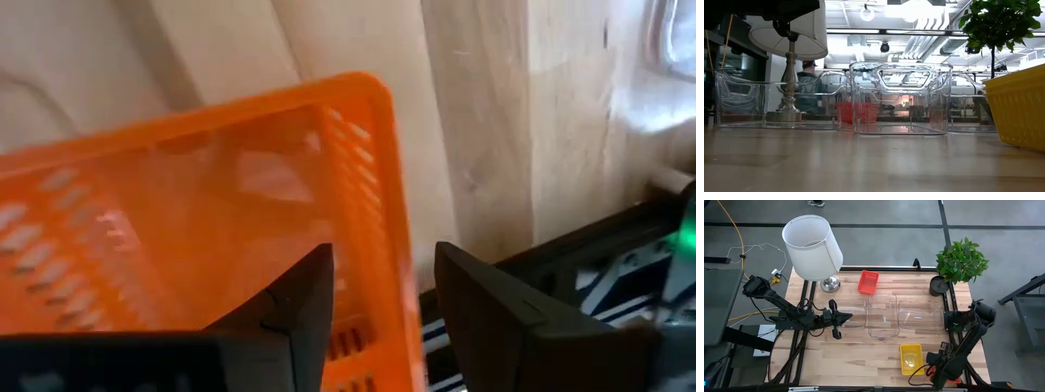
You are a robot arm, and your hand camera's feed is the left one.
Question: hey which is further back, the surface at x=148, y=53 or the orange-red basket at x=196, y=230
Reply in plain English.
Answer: Looking at the surface at x=148, y=53 and the orange-red basket at x=196, y=230, the one further back is the orange-red basket at x=196, y=230.

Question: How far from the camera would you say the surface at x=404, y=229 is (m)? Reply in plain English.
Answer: The camera sees the surface at x=404, y=229 at a depth of 0.101m.

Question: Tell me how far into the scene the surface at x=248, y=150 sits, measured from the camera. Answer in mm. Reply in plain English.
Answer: From where the picture was taken, the surface at x=248, y=150 is about 138mm away.

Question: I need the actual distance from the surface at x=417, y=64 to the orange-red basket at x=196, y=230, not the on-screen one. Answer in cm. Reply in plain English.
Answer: The direct distance between the surface at x=417, y=64 and the orange-red basket at x=196, y=230 works out to 11.5cm.

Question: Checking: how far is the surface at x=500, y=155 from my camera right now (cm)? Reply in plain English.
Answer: The distance from the camera to the surface at x=500, y=155 is 17.3cm.

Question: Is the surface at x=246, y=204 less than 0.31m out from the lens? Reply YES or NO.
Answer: YES

